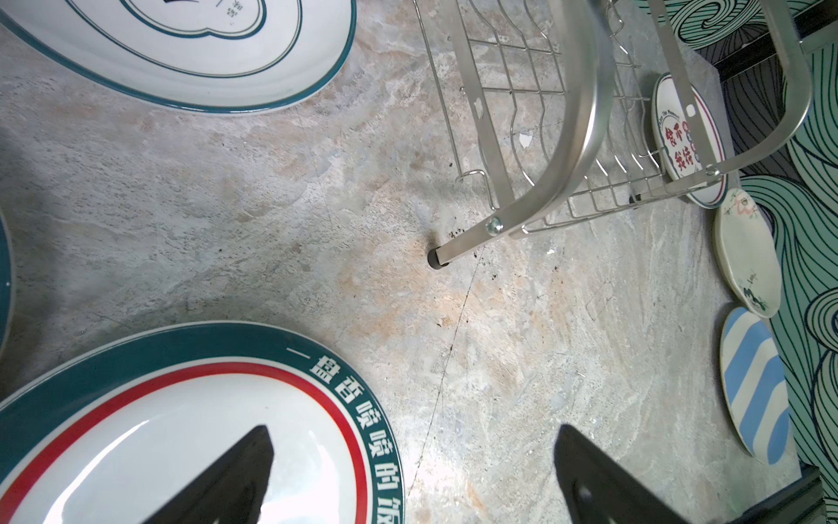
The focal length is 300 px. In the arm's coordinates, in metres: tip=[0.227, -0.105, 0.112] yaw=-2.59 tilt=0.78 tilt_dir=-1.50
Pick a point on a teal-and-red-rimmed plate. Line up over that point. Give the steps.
Teal-and-red-rimmed plate: pixel (182, 431)
Where the gripper would land: (348, 392)
Gap right in the picture: about -0.082 m
Gap up in the picture: about -0.014 m
Picture right, in the arm's axes = (cos(yaw), sin(yaw)) = (cos(-2.59), sin(-2.59)) = (-0.852, -0.524)
Picture up, in the arm's axes = (-sin(yaw), cos(yaw)) = (0.524, -0.852)
Move = gap right * picture right + gap up * picture up = -0.082 * (-0.852, -0.524) + (-0.014) * (0.524, -0.852) = (0.063, 0.055) m
Target = tip + move = (0.227, -0.105) + (0.063, 0.055) = (0.290, -0.050) m
Length of the move = sqrt(0.063^2 + 0.055^2) = 0.084 m
Lined up to begin with (within 0.02 m)? 0.084 >= 0.02, so no
